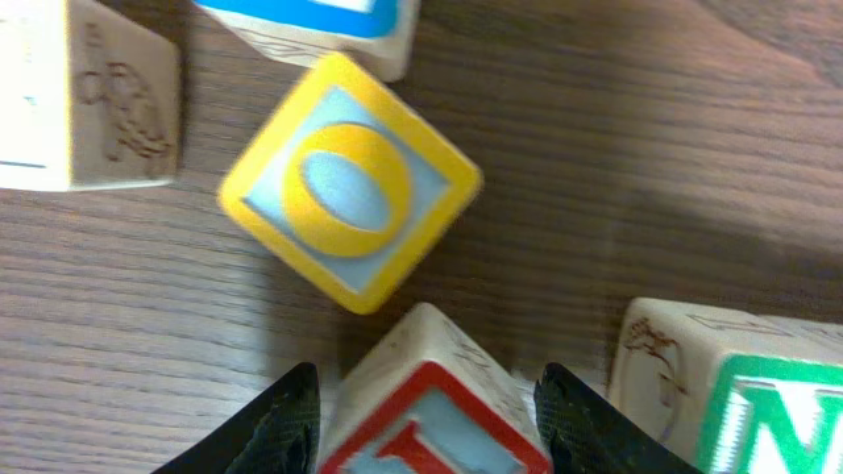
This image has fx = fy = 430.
Would the yellow-faced block make it through a 7 cm-wide passage?
(A) Yes
(B) No
(A)
Could you estimate how far the yellow-faced block is from the camera?
(A) 3 cm
(B) 6 cm
(C) 12 cm
(B)
